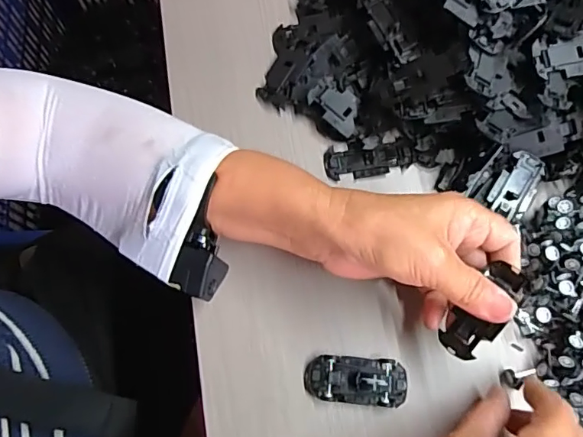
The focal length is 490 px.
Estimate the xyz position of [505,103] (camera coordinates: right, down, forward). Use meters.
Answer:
(0.147, -0.079, 0.340)

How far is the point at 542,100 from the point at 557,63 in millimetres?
26

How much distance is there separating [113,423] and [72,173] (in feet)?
0.678

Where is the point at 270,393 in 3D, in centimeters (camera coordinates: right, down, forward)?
(-1.4, 11.9, 33.5)

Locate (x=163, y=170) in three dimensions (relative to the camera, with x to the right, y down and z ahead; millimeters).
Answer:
(-80, -30, 307)

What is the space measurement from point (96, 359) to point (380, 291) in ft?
0.964

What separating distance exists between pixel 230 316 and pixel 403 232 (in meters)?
0.138

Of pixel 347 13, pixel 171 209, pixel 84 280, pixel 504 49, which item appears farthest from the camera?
pixel 84 280

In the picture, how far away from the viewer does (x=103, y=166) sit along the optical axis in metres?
0.323

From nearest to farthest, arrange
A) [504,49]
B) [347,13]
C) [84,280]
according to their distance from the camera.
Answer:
[504,49], [347,13], [84,280]

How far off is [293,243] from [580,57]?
22.6 centimetres

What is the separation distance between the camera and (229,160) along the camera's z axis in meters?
0.312

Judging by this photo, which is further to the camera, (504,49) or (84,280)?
(84,280)

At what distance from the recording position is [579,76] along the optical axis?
1.083 ft

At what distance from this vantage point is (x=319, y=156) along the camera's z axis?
385mm

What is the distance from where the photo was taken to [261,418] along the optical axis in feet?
1.083

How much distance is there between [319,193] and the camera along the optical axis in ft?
0.970

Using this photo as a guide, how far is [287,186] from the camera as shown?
301mm

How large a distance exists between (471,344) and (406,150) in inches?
5.99

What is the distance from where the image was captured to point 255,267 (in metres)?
0.347

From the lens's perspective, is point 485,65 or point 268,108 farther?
point 268,108

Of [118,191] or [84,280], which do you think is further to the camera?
[84,280]

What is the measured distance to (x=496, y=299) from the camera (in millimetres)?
288
